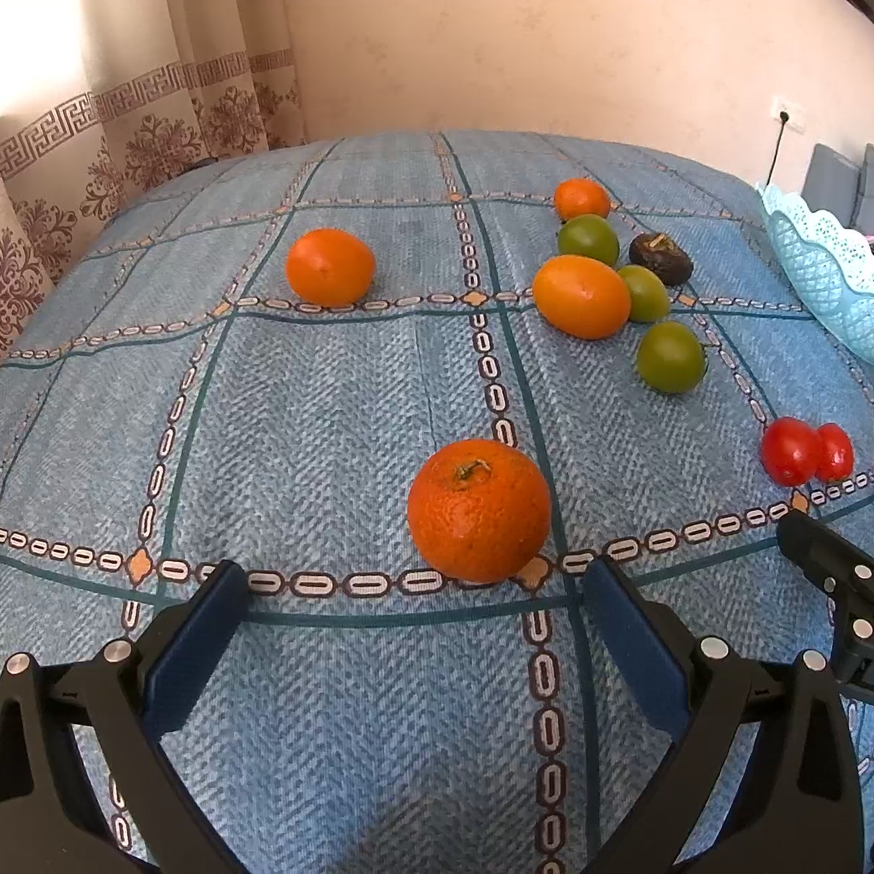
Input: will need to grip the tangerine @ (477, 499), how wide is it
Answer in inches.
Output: 1.4 inches
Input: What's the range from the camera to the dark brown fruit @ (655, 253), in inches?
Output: 7.3 inches
